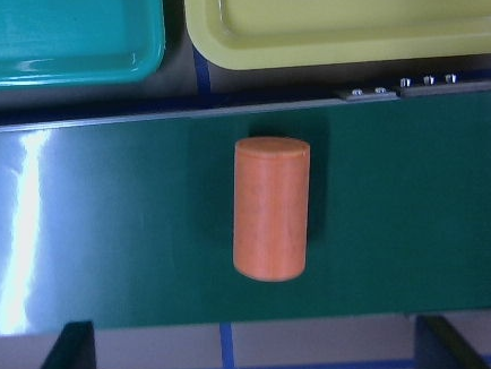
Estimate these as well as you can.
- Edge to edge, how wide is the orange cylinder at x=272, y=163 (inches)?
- 1.8 in
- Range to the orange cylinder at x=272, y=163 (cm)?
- 31.4 cm
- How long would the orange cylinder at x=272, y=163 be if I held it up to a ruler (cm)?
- 9.0 cm
